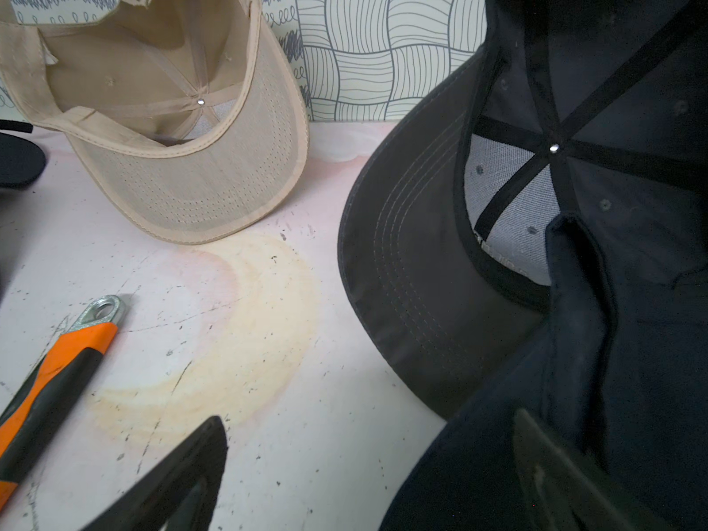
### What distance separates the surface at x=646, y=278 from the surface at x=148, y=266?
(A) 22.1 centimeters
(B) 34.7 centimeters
B

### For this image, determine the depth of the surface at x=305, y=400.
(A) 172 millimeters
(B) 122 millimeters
A

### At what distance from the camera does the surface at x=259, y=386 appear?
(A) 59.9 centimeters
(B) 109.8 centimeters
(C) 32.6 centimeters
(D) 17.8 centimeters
D

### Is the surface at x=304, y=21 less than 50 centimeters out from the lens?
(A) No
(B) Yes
B

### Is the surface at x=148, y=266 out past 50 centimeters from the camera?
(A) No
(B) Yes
A

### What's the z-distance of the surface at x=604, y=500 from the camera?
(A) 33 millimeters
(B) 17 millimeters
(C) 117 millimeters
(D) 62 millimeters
D

